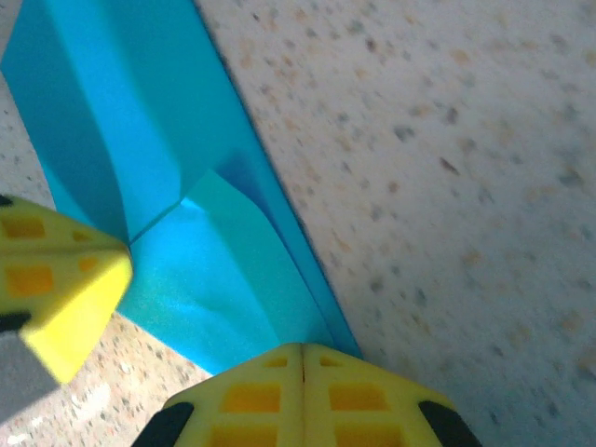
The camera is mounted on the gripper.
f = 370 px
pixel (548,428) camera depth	7.0 centimeters
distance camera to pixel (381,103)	8.1 centimeters
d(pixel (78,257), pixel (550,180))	11.9 centimeters
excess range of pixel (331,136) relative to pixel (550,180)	2.0 centimeters
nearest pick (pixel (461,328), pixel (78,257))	pixel (461,328)
